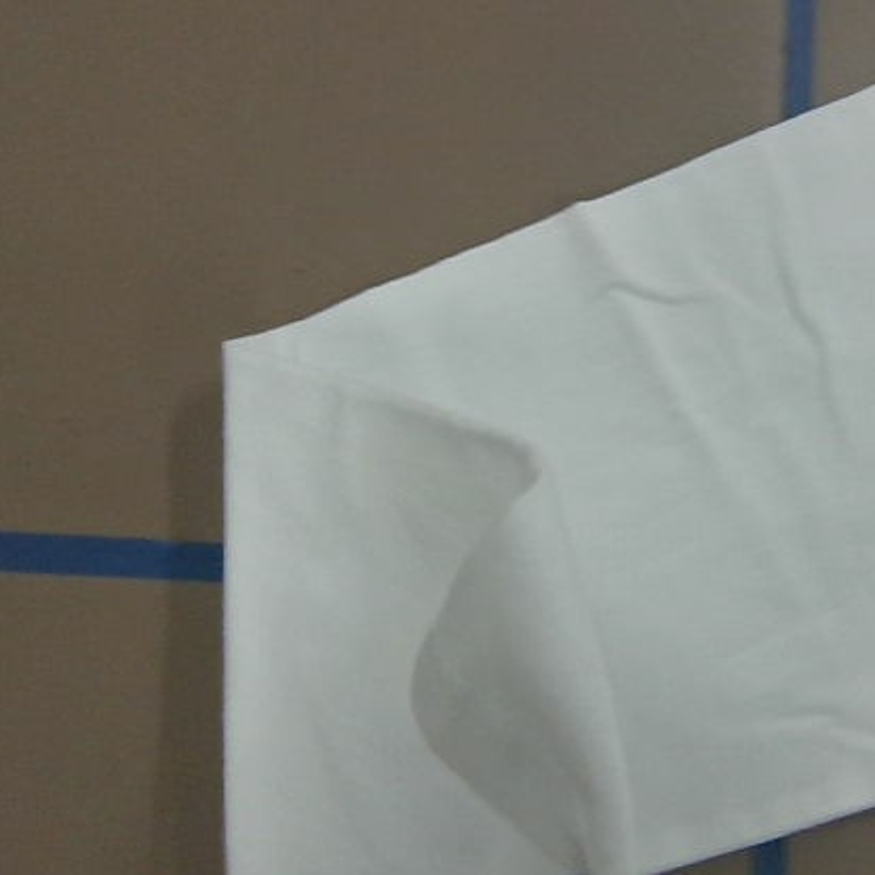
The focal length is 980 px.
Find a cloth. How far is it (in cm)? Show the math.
Location: (760, 498)
Edge pixels: (638, 184), (862, 808)
Size in pixels = √((862 - 638)² + (808 - 184)²) = 663 px
Actual size ≈ 18.7 cm
Depth = focal length × actual size / size in pixels = 980 × 18.7 / 663 = 27.6 cm
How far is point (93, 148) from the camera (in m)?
0.267
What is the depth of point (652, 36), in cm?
30.2
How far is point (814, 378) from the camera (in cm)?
28.9
